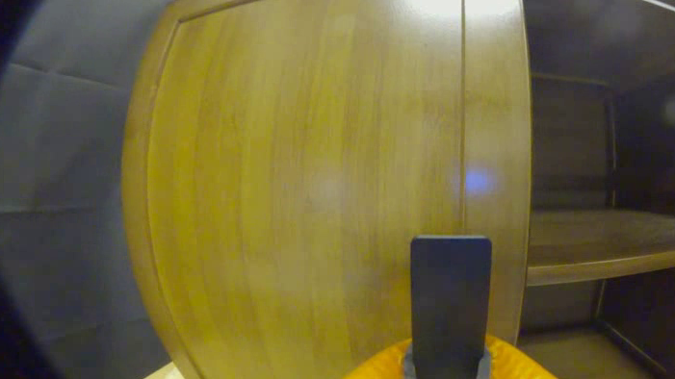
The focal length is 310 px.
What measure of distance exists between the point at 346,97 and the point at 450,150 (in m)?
0.048

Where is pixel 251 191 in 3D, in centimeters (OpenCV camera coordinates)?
(-3.9, 0.1, 13.5)

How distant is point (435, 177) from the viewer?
0.357 feet

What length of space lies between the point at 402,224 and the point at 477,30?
9.5 cm

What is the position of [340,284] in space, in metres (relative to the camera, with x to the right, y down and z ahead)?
(-0.001, 0.044, 0.123)

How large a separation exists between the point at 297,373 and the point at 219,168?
121 mm

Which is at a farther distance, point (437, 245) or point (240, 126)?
point (240, 126)

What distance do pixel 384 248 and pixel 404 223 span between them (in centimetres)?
1.4

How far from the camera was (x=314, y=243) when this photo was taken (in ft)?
0.414

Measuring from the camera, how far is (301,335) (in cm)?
13.1

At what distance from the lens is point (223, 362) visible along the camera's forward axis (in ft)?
0.500

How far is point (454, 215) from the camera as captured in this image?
106 mm

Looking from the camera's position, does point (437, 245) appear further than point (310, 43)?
No

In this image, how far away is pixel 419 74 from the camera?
110mm

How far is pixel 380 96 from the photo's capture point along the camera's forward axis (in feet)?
0.378

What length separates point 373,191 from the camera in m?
0.117
